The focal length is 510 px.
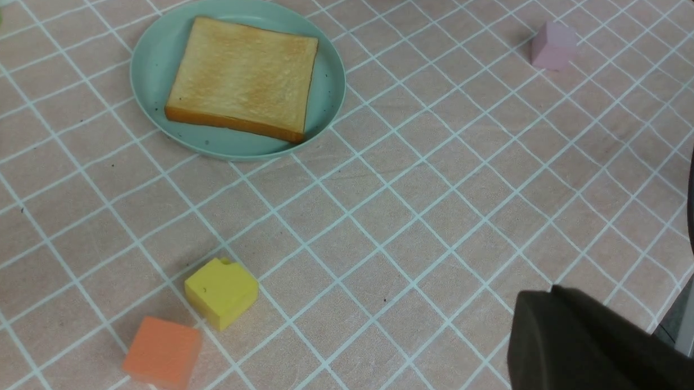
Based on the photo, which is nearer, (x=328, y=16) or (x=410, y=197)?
(x=410, y=197)

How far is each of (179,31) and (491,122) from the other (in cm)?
32.6

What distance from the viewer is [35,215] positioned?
0.39 metres

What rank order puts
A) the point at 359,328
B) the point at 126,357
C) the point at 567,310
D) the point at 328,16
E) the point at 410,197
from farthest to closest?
1. the point at 328,16
2. the point at 410,197
3. the point at 359,328
4. the point at 126,357
5. the point at 567,310

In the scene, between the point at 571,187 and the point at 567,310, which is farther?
the point at 571,187

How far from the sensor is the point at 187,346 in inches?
12.84

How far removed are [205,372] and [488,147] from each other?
33.7 centimetres

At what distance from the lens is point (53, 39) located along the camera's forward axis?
1.592 feet

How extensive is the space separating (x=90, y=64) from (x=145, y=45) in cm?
5.4

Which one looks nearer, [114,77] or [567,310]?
[567,310]

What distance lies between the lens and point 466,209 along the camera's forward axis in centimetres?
46.6

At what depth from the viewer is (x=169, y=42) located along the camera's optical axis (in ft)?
1.61

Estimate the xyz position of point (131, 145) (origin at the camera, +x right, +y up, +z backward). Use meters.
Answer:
(-0.184, 0.042, -0.437)

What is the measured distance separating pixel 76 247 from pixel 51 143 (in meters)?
0.10

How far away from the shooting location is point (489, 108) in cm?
54.4

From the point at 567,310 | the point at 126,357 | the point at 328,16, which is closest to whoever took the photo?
the point at 567,310

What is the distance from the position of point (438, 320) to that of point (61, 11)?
46.3cm

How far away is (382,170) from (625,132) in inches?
11.52

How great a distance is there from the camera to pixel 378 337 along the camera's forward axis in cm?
38.5

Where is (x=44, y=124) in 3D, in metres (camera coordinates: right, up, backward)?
(-0.255, 0.059, -0.433)

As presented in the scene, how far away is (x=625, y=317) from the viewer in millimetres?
434

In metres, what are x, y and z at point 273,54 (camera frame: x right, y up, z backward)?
(-0.068, 0.129, -0.470)

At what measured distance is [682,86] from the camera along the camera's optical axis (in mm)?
621
